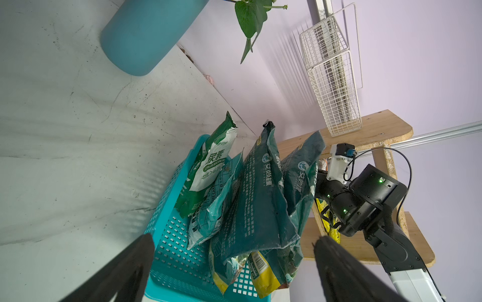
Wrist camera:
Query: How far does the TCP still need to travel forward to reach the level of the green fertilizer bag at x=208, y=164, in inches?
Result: ~7.4 in
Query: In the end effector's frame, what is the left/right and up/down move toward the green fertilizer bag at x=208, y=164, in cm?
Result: 4.9 cm to the left, 6.6 cm down
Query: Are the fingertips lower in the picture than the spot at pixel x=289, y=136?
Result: yes
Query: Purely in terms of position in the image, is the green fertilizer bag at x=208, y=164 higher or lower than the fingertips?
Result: higher
